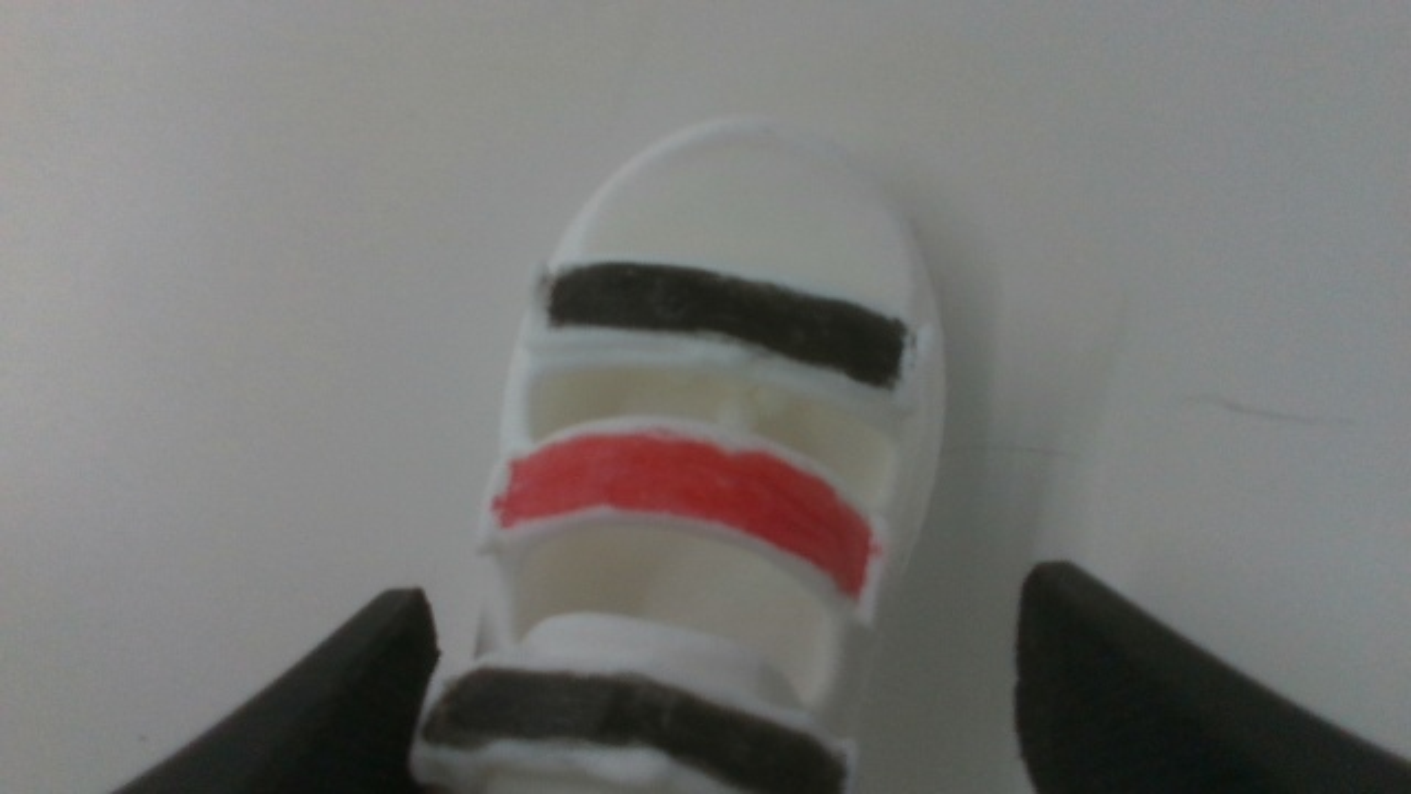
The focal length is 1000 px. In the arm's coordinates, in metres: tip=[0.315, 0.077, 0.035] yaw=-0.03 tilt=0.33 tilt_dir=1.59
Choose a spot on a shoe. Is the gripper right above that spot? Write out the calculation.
Shoe: at (717, 462)
Where the gripper would land: (739, 658)
Error right in the picture ≈ -0.002 m
Error up in the picture ≈ 0.026 m
Picture right, in the arm's axes = (cos(yaw), sin(yaw)) = (cos(-0.03), sin(-0.03)) = (1.000, -0.030)
Picture up, in the arm's axes = (-sin(yaw), cos(yaw)) = (0.030, 1.000)
Move = error right × picture right + error up × picture up = -0.002 × (1.000, -0.030) + 0.026 × (0.030, 1.000) = (-0.001, 0.026) m
Target = tip + move = (0.315, 0.077) + (-0.001, 0.026) = (0.314, 0.103) m
Distance to move = √((-0.001)² + 0.026²) = 0.026 m
Lined up (within 0.02 m)? 0.026 ≥ 0.02, so no
